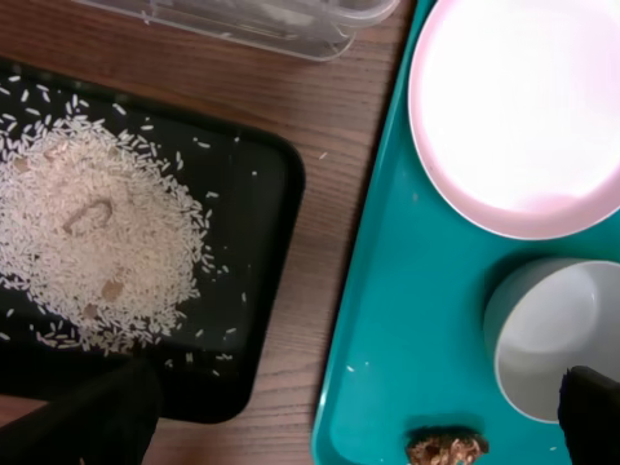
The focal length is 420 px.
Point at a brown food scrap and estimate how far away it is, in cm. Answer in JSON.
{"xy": [442, 446], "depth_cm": 32.2}
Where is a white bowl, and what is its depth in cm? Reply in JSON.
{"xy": [571, 317], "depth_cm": 32.6}
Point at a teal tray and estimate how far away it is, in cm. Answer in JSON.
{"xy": [407, 380], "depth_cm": 32.2}
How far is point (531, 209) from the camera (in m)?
0.30
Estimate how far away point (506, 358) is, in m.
0.32
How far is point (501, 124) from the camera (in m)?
0.28
